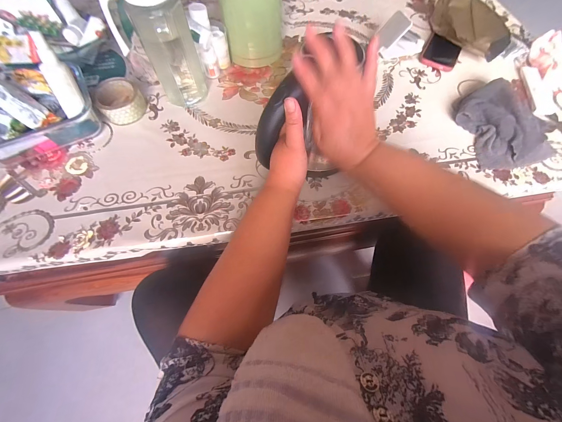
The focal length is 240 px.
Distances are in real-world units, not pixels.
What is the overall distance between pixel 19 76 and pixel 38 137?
0.10m

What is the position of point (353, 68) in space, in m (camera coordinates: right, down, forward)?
(0.084, -0.164, 0.274)

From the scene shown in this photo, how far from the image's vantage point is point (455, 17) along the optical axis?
0.57m

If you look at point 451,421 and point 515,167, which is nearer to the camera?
point 451,421

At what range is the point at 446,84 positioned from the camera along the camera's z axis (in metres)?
0.55

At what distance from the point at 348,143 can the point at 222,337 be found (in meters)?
0.27

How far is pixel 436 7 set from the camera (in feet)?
2.05

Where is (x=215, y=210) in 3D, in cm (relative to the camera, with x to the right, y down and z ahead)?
(-11.2, 0.0, 40.5)

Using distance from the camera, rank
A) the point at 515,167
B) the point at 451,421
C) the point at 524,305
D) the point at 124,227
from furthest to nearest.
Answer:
the point at 515,167, the point at 124,227, the point at 524,305, the point at 451,421

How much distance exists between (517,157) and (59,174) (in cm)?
86.0

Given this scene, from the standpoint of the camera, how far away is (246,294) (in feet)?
0.89

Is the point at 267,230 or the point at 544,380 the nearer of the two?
the point at 544,380

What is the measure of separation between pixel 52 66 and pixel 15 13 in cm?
25.9

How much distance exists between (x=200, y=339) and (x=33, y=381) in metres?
1.14

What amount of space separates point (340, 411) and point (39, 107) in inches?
23.06

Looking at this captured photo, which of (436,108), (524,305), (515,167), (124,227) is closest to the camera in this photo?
(524,305)

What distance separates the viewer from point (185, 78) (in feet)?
1.91

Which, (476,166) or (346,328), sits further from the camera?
(476,166)

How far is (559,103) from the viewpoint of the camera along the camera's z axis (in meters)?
0.54

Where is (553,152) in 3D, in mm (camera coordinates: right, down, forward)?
(540, -115, 471)

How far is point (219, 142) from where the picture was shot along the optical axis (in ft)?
1.54

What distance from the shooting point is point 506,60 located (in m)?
0.59

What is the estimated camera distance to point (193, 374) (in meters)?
0.22
